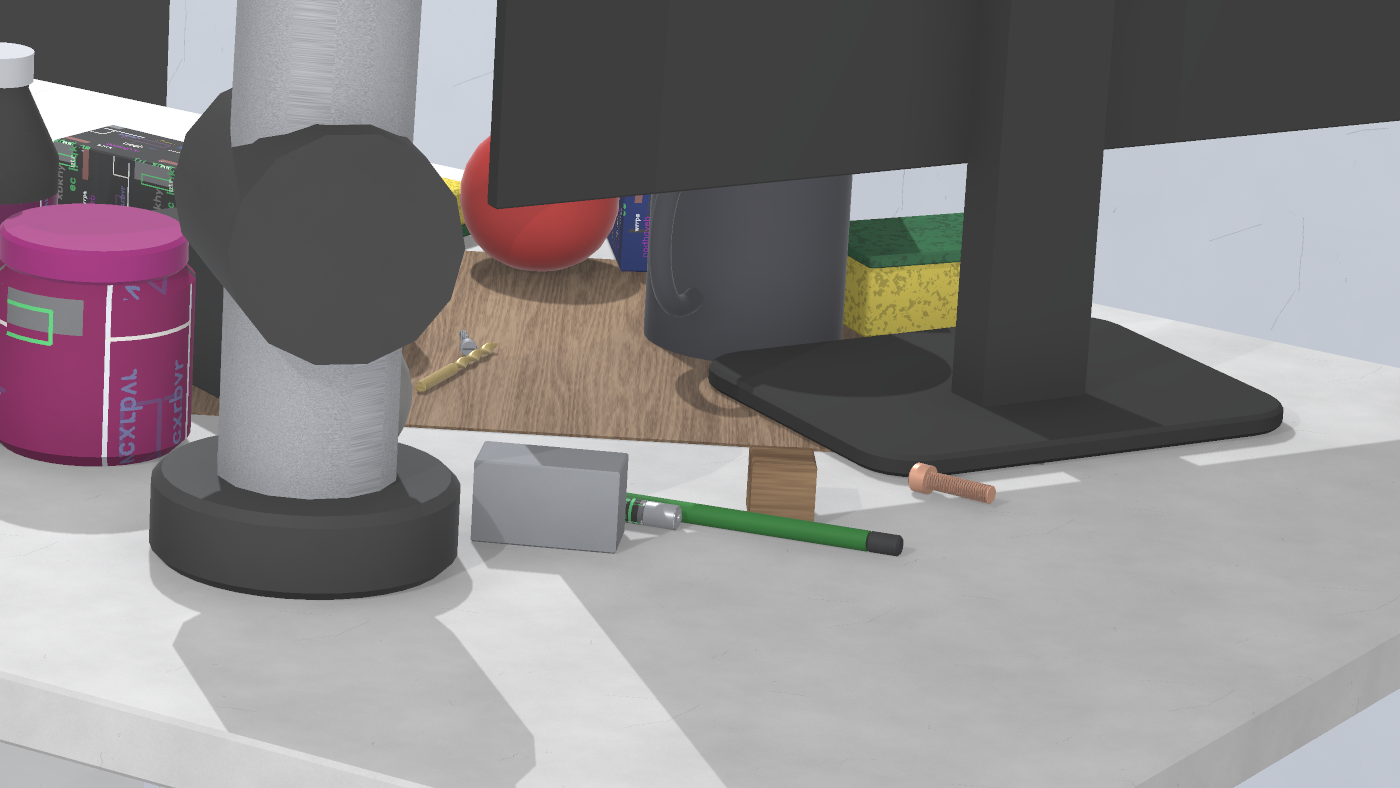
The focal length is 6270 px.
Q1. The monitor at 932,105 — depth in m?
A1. 2.74

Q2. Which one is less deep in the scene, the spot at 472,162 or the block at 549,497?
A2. block at 549,497

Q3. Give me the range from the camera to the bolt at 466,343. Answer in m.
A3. 2.83

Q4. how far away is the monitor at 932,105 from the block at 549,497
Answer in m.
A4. 0.29

